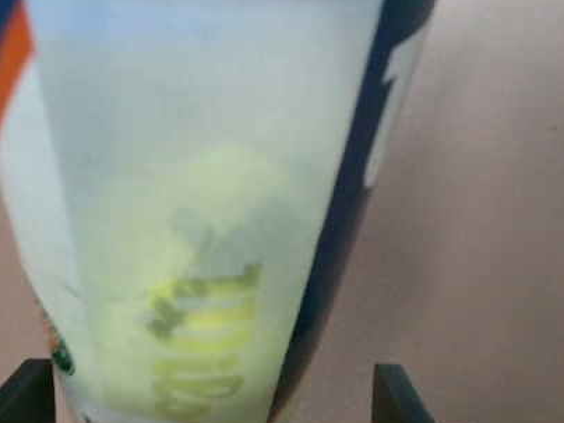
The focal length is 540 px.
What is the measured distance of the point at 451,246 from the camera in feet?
0.994

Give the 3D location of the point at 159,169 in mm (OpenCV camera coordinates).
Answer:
(-18, -6, 80)

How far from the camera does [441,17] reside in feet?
1.633

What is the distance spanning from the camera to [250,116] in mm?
78

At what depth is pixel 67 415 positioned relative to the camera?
215 millimetres

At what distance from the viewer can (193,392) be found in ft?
0.378

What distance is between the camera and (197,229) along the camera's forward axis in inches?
3.44

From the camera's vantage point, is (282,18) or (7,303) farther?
(7,303)

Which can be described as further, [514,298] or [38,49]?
[514,298]

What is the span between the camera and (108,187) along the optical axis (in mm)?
82

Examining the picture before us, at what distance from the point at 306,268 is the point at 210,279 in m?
0.019

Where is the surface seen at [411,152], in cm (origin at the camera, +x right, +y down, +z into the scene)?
(8.3, -3.8, 35.5)

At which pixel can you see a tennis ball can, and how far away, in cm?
(204, 285), 9.5 cm

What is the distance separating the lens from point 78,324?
10.6 cm

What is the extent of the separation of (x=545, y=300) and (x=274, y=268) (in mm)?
232

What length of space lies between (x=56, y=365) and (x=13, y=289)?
14.4cm

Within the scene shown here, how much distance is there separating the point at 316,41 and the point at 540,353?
237mm

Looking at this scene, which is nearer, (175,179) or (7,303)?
(175,179)
